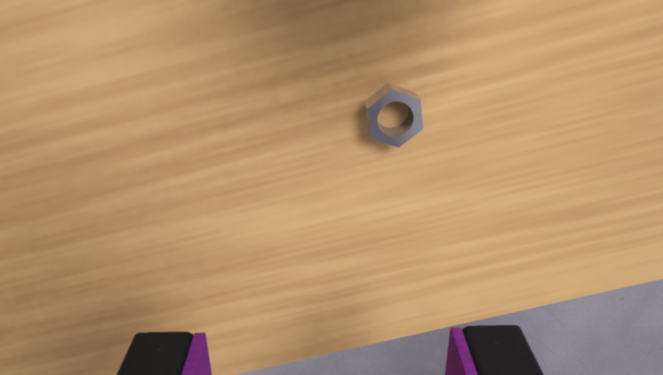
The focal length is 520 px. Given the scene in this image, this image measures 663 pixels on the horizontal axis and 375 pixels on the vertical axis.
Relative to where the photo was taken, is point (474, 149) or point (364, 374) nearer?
point (474, 149)

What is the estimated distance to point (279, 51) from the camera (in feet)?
0.51

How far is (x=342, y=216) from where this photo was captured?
0.18 metres

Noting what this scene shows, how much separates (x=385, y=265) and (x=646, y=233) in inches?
3.73

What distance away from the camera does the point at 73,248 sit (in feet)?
0.59

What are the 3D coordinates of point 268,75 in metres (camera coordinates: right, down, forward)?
(-0.019, -0.034, 0.158)

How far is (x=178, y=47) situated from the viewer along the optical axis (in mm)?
153

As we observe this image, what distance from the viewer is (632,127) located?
0.17 m

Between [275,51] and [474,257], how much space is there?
0.330 ft

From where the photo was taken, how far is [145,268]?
0.18 metres

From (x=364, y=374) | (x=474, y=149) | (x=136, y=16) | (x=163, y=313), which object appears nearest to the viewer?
(x=136, y=16)

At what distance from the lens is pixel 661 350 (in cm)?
21.5

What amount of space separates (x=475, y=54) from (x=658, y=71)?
0.06 metres

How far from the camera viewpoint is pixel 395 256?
18.7 centimetres

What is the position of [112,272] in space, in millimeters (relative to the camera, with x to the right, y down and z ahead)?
(-78, 30, 185)

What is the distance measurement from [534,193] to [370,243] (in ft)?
0.19
